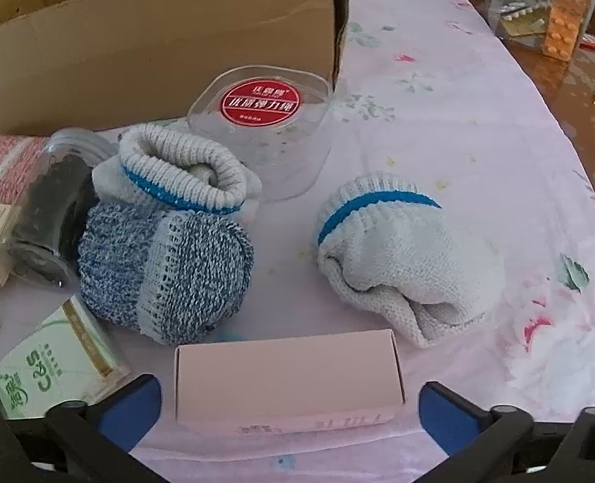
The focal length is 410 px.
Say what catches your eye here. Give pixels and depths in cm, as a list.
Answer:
- floral tablecloth (472, 138): 25.3 cm
- pink box (287, 382): 12.2 cm
- blue knit sock roll (166, 272): 15.0 cm

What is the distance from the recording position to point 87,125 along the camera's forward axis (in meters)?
0.259

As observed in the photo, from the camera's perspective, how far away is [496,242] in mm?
207

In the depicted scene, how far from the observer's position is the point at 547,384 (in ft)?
0.529

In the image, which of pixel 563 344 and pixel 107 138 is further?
pixel 107 138

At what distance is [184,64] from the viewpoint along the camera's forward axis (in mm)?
230

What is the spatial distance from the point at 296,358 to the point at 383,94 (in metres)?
0.215

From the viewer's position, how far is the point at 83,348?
0.159m

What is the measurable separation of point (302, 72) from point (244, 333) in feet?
0.501

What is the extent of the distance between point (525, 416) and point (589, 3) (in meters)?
0.409

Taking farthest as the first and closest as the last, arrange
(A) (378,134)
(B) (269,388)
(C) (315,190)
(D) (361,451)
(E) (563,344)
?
(A) (378,134) → (C) (315,190) → (E) (563,344) → (D) (361,451) → (B) (269,388)

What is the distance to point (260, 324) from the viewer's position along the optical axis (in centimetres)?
18.5

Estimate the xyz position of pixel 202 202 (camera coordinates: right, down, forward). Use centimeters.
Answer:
(-3.8, -1.6, 16.3)

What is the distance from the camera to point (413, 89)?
11.08 inches

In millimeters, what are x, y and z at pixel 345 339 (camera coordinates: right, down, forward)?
(15, 31, 129)

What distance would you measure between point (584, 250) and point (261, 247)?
7.39 inches

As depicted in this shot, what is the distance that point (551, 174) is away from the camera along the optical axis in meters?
0.236
